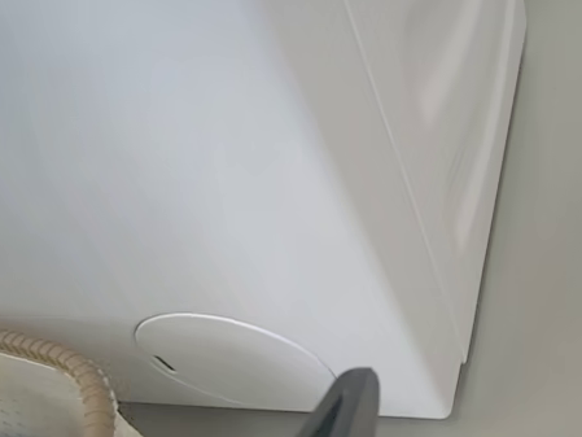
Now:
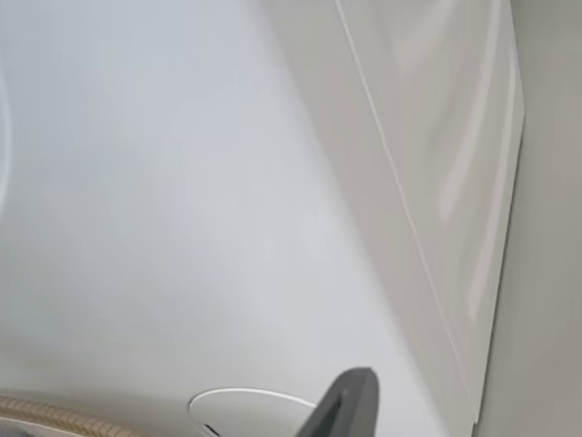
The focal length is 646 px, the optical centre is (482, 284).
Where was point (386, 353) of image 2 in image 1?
[356, 276]
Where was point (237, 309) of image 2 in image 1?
[175, 219]
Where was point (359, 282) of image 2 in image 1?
[318, 183]
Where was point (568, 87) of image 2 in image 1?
[575, 0]
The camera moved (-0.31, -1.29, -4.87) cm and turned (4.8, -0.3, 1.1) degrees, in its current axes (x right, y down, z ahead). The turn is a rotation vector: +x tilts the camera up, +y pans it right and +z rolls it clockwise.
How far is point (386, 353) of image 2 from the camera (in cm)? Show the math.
Same point in image 1: (356, 276)
Lens distortion: small
Without the rotation = (356, 276) rotated by (-4.8, 0.3, -1.1) degrees = (360, 333)
Shift in x = 360 - 386 = -26 px
Pixels from centre = 360 - 482 = -122 px
Depth = (focal length * move right - pixels from centre * move ahead) / shift = (646 * (-0.31) - (-122) * (-4.87)) / (-26) = (-200.26 - 594.14) / (-26) = -794.4 / (-26) = 30.6 cm
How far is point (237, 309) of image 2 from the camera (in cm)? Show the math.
Same point in image 1: (175, 219)
Lens distortion: small
Without the rotation = (175, 219) rotated by (-4.8, 0.3, -1.1) degrees = (180, 279)
Shift in x = 180 - 237 = -57 px
Pixels from centre = 180 - 482 = -302 px
Depth = (focal length * move right - pixels from centre * move ahead) / shift = (646 * (-0.31) - (-302) * (-4.87)) / (-57) = (-200.26 - 1470.74) / (-57) = -1671 / (-57) = 29.3 cm
